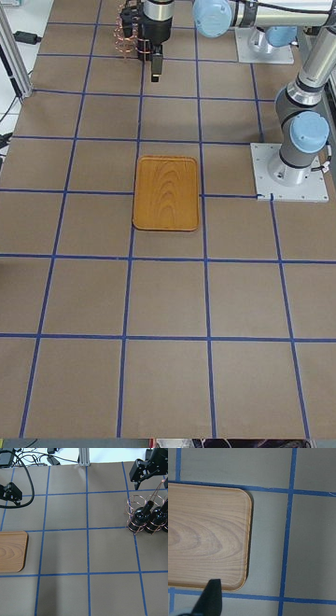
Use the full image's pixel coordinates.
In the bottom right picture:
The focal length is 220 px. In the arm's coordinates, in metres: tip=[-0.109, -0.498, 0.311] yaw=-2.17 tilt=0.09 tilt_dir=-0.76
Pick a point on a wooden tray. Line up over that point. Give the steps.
Wooden tray: pixel (177, 535)
Spot straight below the gripper: (275, 526)
Error right in the picture ≈ -0.213 m
Error up in the picture ≈ -0.015 m
Picture right, in the arm's axes = (cos(yaw), sin(yaw)) = (cos(-2.17), sin(-2.17)) = (-0.564, -0.826)
Picture up, in the arm's axes = (-sin(yaw), cos(yaw)) = (0.826, -0.564)
Move = error right · picture right + error up · picture up = -0.213 · (-0.564, -0.826) + (-0.015) · (0.826, -0.564) = (0.108, 0.184) m
Target = tip + move = (-0.109, -0.498) + (0.108, 0.184) = (-0.001, -0.314) m
Distance to move = √(0.108² + 0.184²) = 0.213 m
Lined up before moving (within 0.02 m)? 0.213 ≥ 0.02, so no
